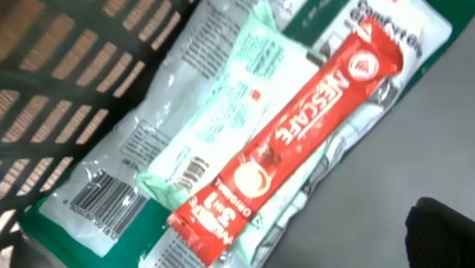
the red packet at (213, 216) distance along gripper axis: 93 millimeters
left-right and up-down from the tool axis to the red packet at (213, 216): right 13 millimeters, then down 89 millimeters
